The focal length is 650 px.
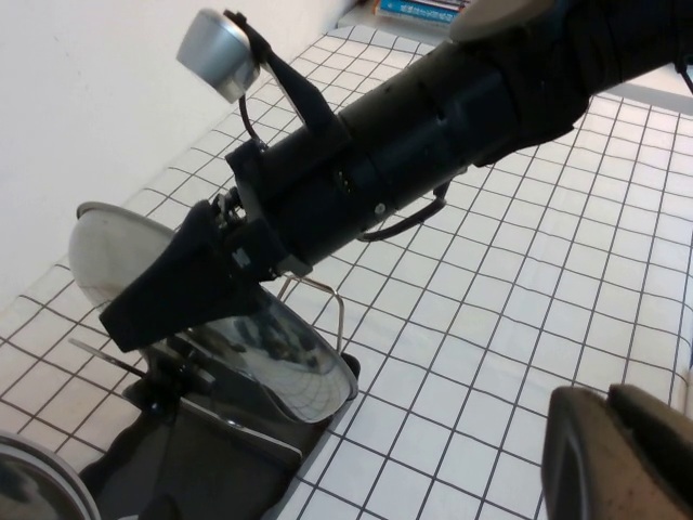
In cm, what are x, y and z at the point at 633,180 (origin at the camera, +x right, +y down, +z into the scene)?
(38.5, -11.7, 87.2)

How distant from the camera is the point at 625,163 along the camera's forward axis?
90.3cm

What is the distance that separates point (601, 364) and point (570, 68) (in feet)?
1.286

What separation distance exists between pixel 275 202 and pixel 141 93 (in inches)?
18.81

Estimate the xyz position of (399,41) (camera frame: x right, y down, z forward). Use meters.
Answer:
(0.105, -0.422, 1.218)

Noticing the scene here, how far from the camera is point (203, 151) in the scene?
0.891 metres

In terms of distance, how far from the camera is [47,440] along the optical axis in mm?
577

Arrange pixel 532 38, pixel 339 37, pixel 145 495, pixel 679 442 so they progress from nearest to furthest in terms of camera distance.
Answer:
pixel 679 442
pixel 532 38
pixel 145 495
pixel 339 37

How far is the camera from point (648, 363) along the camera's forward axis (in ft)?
2.099

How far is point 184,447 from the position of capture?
567 millimetres

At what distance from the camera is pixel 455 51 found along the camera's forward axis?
1.109 feet

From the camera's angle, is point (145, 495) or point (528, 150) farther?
point (528, 150)

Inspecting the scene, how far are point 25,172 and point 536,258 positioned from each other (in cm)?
54.5

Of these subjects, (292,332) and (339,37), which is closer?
(292,332)

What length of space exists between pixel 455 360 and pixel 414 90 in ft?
1.193

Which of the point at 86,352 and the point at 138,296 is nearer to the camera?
the point at 138,296

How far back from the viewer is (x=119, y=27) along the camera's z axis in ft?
2.229

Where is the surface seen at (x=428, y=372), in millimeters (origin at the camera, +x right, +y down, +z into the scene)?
(83, 100, 630)

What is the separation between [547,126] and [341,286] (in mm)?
404

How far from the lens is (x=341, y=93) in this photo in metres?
1.064

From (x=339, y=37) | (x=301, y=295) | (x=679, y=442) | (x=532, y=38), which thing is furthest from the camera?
(x=339, y=37)

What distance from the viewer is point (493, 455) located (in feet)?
1.847

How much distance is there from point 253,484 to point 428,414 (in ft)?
0.544
